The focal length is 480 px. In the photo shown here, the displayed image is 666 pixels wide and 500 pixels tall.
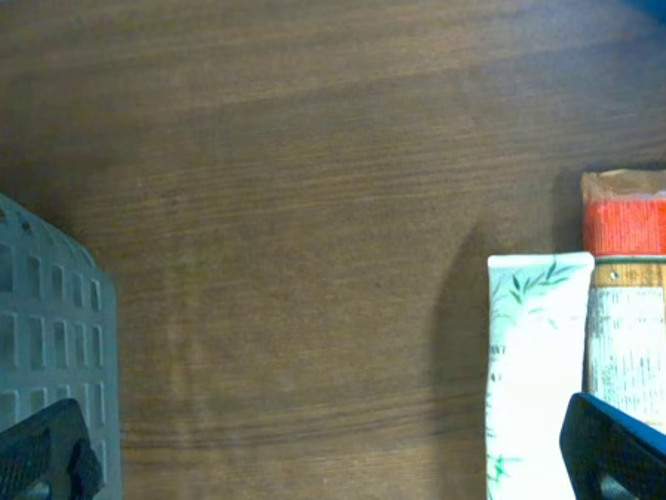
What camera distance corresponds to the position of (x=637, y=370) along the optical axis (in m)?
0.300

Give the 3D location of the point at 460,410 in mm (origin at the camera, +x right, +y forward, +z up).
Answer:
(89, 336, -112)

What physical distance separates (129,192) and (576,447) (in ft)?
1.264

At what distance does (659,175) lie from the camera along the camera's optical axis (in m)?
0.334

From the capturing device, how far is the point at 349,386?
34.7 cm

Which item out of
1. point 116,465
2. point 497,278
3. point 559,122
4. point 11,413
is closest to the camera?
point 11,413

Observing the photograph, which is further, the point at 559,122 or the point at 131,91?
the point at 131,91

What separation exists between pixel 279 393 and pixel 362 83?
0.255 m

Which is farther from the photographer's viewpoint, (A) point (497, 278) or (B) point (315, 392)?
(B) point (315, 392)

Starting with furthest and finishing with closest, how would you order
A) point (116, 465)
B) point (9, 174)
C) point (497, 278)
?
point (9, 174) → point (116, 465) → point (497, 278)

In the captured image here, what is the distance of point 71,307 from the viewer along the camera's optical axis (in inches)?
11.78

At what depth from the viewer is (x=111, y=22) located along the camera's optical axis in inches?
17.15

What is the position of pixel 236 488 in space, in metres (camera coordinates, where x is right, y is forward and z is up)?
(-0.069, 0.339, -0.170)

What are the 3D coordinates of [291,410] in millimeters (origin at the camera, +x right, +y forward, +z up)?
(-30, 347, -116)

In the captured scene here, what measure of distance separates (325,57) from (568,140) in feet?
0.678

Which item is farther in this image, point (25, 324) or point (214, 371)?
point (214, 371)

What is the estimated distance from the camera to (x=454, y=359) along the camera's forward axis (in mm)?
344

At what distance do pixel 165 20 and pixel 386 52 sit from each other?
20.2 cm

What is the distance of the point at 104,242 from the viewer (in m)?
0.390

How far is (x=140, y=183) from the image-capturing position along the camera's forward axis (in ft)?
1.307

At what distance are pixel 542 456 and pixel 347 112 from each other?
0.283 meters

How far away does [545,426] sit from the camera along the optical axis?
29.0cm

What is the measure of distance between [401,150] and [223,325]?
19.4 centimetres
